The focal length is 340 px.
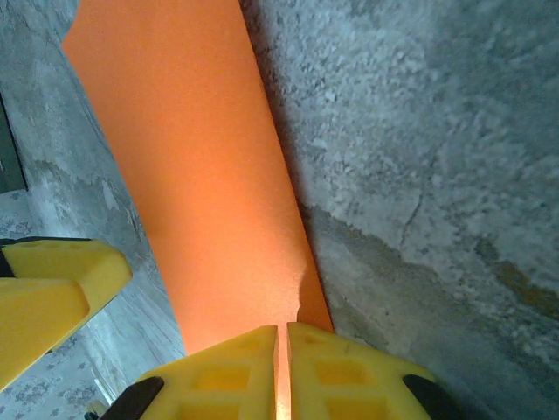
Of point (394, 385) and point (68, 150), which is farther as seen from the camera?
point (68, 150)

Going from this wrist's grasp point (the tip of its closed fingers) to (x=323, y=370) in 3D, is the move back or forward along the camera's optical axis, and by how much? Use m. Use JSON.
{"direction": "back", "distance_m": 0.023}

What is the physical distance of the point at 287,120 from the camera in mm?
71

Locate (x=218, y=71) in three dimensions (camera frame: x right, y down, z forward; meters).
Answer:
(-0.014, -0.032, 0.079)

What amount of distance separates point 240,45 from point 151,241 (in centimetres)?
10.5

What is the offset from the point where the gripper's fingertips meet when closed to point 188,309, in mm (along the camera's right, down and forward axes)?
(-40, 7, 51)

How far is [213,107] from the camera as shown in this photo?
0.084 metres

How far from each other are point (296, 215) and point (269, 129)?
0.020 m

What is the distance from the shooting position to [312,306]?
0.270 ft

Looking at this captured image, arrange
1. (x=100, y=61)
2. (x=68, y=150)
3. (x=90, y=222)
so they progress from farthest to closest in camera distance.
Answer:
(x=90, y=222), (x=68, y=150), (x=100, y=61)

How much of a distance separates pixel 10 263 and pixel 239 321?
0.129m

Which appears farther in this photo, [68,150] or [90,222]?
[90,222]

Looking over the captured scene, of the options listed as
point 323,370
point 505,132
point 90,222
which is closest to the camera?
point 505,132

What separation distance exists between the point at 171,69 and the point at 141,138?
0.039 m

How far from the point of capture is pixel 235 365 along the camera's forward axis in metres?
0.070

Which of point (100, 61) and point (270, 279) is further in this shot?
point (100, 61)

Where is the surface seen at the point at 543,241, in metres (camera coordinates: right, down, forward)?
(0.034, 0.004, 0.044)

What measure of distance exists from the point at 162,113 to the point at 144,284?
122 mm

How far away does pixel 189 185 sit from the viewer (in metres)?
0.107

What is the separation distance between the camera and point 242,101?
0.076 metres

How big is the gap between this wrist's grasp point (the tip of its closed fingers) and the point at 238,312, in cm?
2.3

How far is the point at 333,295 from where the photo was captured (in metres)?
0.078

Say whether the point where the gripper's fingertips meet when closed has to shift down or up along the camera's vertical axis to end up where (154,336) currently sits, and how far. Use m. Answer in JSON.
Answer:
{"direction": "down", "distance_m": 0.044}

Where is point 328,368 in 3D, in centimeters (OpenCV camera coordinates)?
(1.0, 3.3, 7.1)

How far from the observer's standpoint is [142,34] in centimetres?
9.9

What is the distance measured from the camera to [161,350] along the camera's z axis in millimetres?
212
